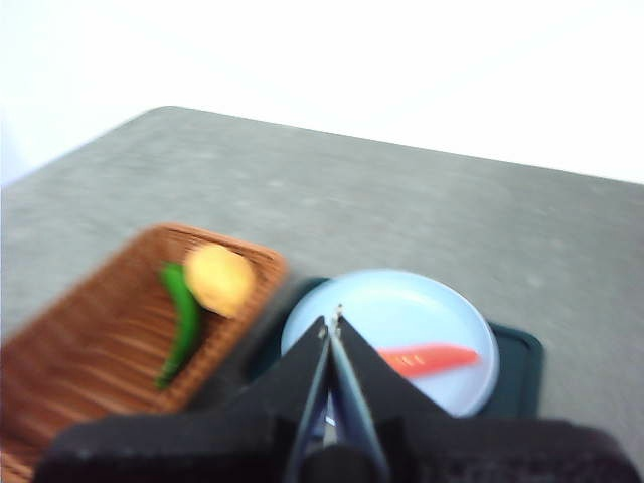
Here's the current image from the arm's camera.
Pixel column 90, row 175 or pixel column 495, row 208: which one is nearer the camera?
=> Pixel column 495, row 208 is the nearer one.
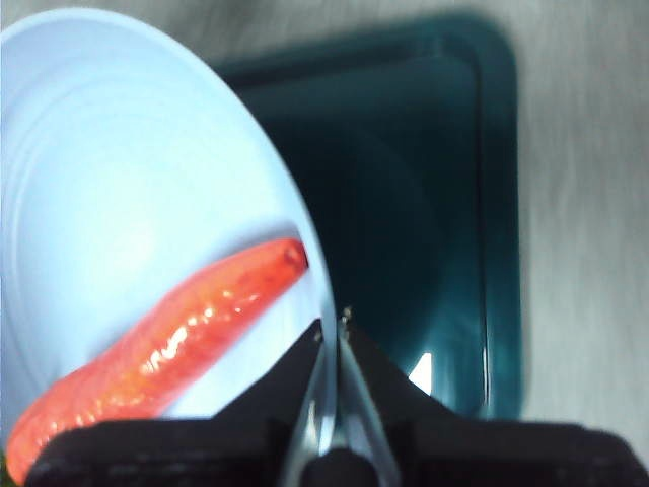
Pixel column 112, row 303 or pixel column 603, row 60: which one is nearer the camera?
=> Pixel column 603, row 60 is the nearer one.
